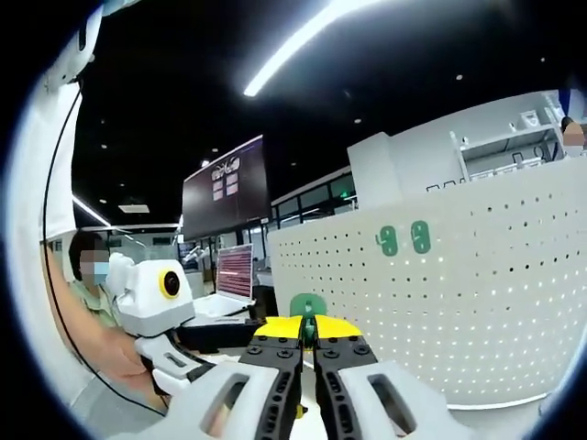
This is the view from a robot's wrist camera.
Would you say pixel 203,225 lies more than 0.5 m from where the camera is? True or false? True
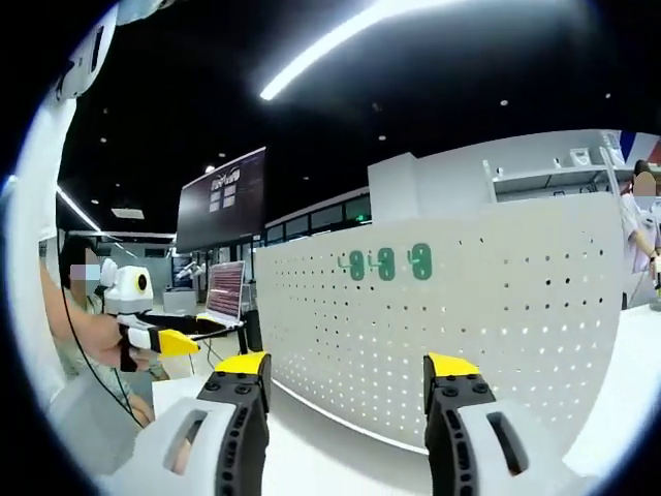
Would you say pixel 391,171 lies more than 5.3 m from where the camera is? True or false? False
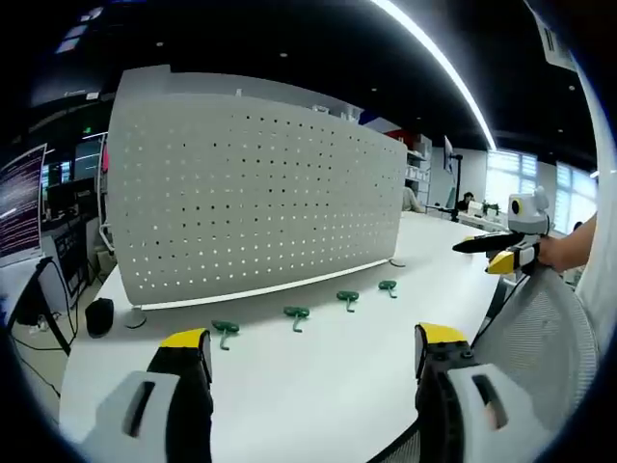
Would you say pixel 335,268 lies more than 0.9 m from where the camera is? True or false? False
